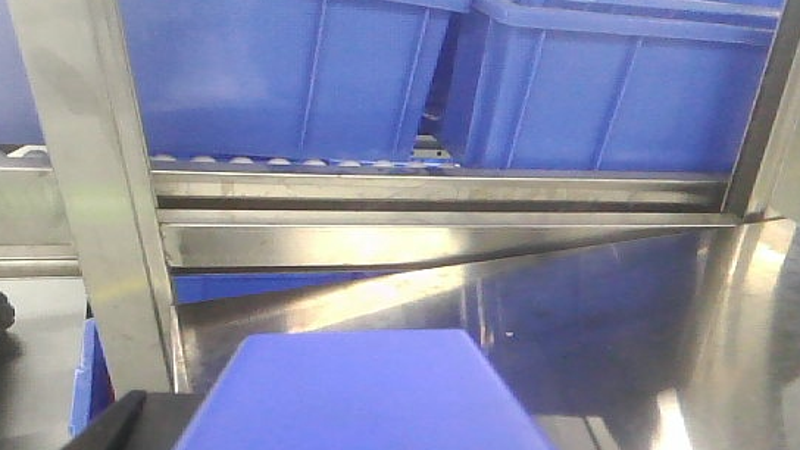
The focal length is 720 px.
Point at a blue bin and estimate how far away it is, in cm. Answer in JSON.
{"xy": [558, 88], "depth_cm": 66.4}
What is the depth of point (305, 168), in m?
0.625
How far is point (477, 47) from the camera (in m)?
0.664
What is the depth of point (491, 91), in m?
0.657
